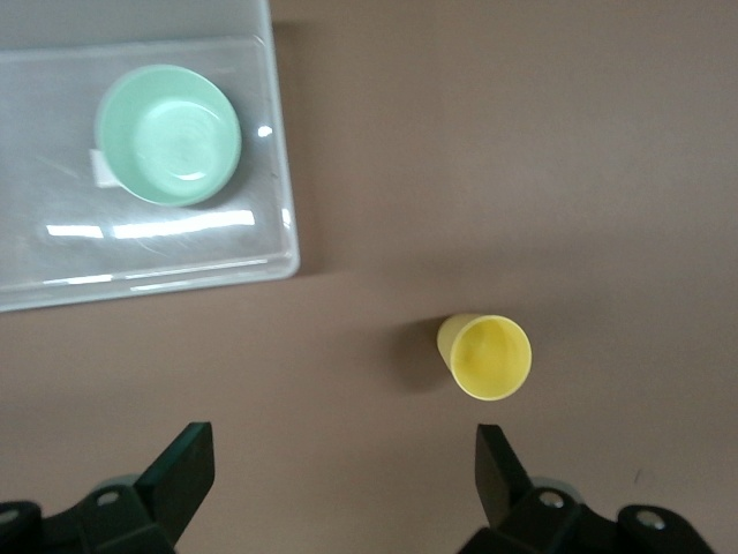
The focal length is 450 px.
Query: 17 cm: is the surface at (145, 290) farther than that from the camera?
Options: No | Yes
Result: Yes
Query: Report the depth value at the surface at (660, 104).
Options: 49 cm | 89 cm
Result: 49 cm
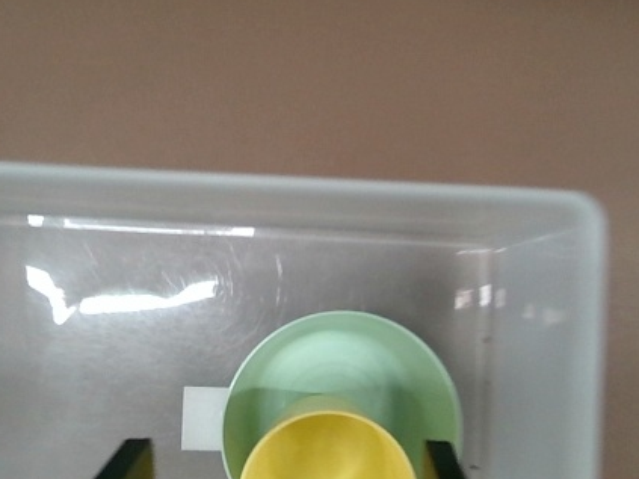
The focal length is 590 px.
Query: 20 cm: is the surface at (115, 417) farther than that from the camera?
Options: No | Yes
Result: Yes
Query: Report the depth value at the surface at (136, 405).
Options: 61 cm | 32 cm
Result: 32 cm
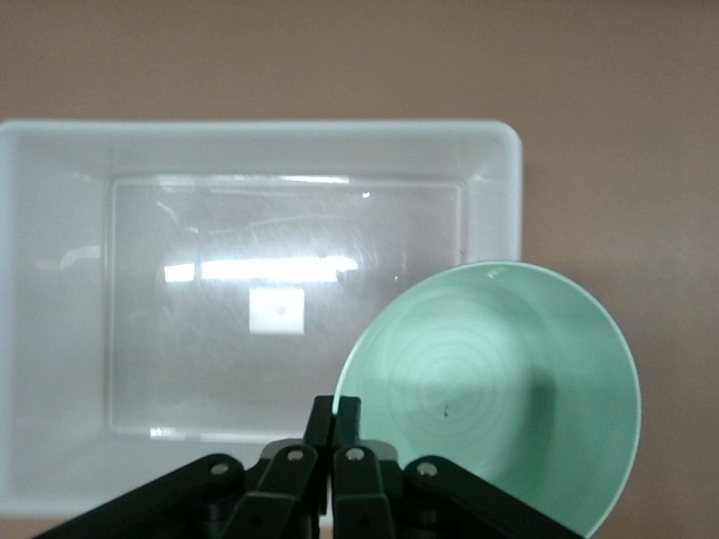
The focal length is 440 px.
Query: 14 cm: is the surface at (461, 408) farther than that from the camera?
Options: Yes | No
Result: Yes
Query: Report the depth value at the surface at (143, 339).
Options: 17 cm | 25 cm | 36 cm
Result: 36 cm
